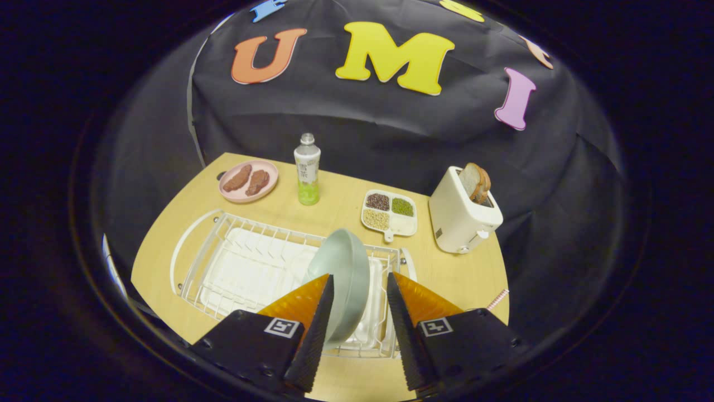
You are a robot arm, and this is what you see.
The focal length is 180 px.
The camera sees the pink plate at pixel x=248, y=180 at a depth of 51.3 cm.
Out of the point at x=462, y=248 and the point at x=390, y=109, closest to the camera is the point at x=462, y=248.
From where the picture was taken, the wooden bench at pixel x=457, y=273 is about 39.1 cm away.
The estimated distance from the wooden bench at pixel x=457, y=273 to the pink plate at pixel x=248, y=180 is 71.3 cm.
The camera sees the point at x=388, y=105 at a depth of 47.8 cm.
The range offset of the point at x=414, y=225 beyond the white toaster at pixel x=462, y=217 is 12.8 cm.
The distance from the camera to the point at x=252, y=259 is 32.2 cm.
